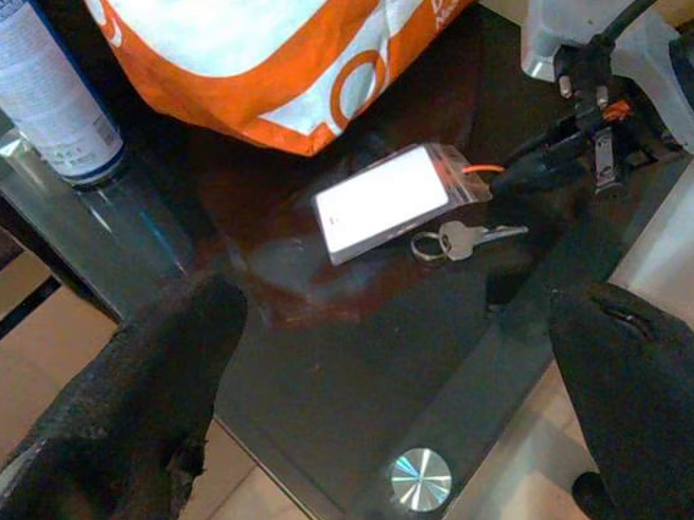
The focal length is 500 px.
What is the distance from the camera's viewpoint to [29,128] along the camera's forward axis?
0.364 meters

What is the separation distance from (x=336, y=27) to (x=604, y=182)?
0.194 meters

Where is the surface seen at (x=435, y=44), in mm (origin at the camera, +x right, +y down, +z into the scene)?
(78, -191, 441)

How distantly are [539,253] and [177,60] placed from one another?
25.5 centimetres

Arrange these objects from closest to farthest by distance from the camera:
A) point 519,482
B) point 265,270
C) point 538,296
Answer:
point 538,296, point 265,270, point 519,482

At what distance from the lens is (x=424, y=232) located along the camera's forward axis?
0.328 metres

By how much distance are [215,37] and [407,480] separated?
271mm

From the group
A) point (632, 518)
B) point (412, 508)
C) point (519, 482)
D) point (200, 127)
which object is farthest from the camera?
point (519, 482)

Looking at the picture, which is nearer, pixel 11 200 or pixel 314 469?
pixel 314 469

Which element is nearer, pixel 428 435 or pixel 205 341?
pixel 205 341

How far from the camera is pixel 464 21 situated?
0.454 m

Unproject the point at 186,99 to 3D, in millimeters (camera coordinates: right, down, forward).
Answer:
(-111, -111, 345)

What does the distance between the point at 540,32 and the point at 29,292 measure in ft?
2.908

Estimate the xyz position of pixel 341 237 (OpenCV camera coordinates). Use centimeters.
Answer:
(-0.4, -1.5, 33.4)

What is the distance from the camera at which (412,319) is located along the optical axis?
0.987ft

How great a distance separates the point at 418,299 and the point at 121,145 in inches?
11.22

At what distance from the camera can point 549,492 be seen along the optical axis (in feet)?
2.513

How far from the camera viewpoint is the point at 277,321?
0.315m

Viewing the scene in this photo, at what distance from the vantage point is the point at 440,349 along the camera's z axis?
0.288m

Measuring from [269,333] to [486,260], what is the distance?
14.4 centimetres

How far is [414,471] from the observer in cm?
25.4

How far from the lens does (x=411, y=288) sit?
0.312 m

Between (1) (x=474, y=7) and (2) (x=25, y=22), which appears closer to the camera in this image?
(2) (x=25, y=22)
